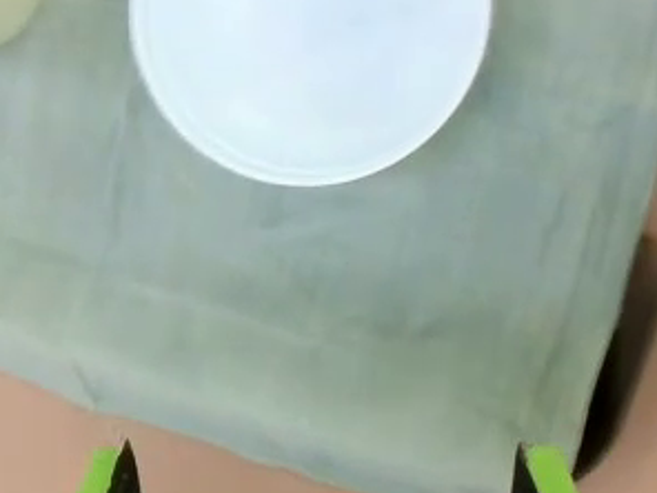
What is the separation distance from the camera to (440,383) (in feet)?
0.97

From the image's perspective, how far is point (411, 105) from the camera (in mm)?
240

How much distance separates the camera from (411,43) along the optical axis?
240 mm

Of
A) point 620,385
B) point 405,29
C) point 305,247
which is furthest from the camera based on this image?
point 305,247

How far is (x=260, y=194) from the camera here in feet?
1.01

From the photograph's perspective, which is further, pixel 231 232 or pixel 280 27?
pixel 231 232

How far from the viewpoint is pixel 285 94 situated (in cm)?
25.2

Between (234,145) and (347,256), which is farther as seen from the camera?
(347,256)

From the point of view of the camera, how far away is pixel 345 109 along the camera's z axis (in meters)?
0.25

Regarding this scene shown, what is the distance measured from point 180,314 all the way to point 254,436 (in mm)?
59

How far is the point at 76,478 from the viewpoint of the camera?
36.3 cm

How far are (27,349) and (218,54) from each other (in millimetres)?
160

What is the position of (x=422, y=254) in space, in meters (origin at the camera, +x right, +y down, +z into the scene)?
(0.035, 0.003, 0.297)

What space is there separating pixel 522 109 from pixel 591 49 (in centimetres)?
3.3

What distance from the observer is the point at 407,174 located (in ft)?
0.96

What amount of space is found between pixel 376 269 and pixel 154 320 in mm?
91

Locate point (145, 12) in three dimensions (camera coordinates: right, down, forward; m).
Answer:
(-0.059, -0.076, 0.249)

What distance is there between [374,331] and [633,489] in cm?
12.7

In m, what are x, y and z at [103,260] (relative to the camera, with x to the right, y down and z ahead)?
(-0.092, 0.006, 0.320)

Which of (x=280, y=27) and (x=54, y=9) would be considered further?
(x=54, y=9)

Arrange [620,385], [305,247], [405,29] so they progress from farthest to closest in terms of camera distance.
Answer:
[305,247] → [620,385] → [405,29]

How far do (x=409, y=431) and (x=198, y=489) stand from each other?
0.366 feet

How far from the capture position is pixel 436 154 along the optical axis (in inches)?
11.36
